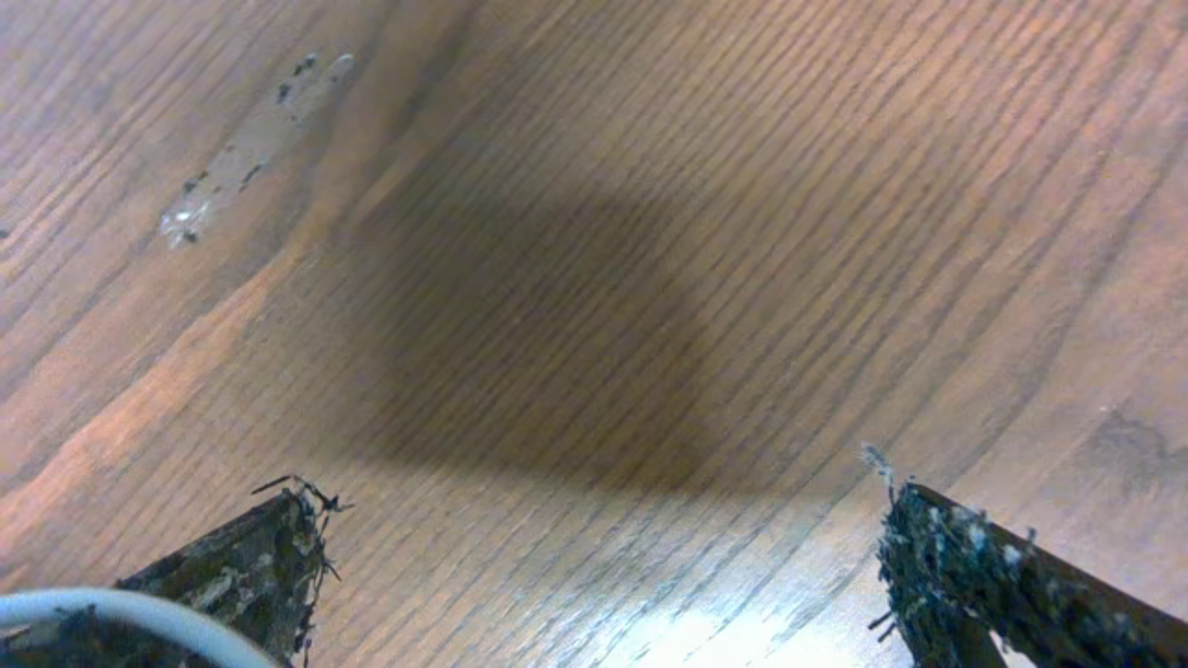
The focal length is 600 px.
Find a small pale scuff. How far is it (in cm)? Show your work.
Pixel: (273, 123)
Endpoints: (164, 233), (341, 56)
Apparent span = √((341 - 164)² + (233 - 56)²) = 250 px
Real span ≈ 8.0 cm
Distance from the camera = focal length × real span / apparent span = 600 × 8.0 / 250 = 19.2 cm
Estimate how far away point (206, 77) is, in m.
0.197
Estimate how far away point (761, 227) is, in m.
0.166
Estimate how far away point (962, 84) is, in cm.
16.4
